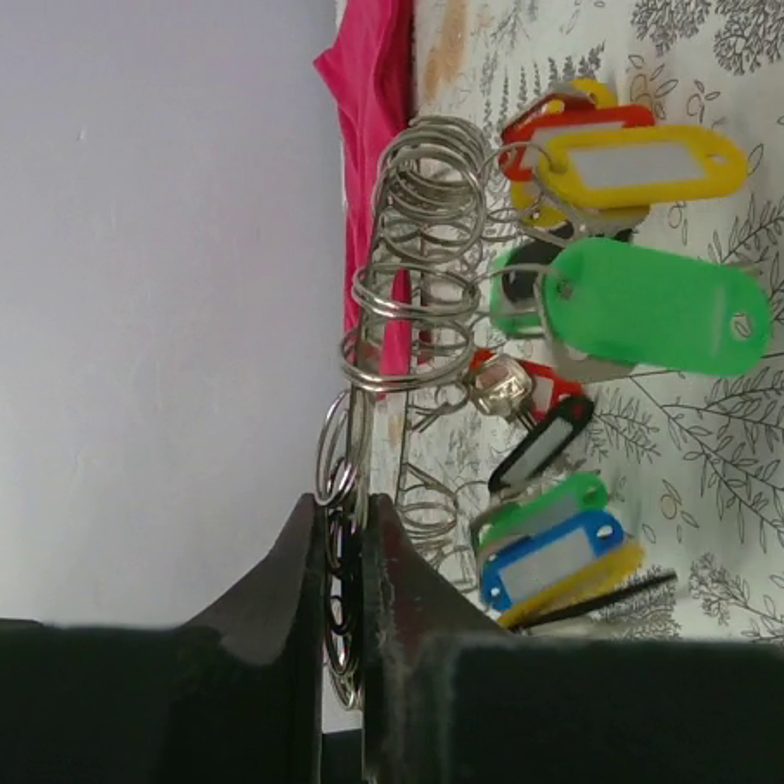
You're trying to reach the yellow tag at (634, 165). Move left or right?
right
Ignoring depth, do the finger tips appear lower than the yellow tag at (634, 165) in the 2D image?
yes
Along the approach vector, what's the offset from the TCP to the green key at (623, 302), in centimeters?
about 2.9 cm
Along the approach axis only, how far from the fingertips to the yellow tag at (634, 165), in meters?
about 0.063 m
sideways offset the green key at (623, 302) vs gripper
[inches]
2.3 in right
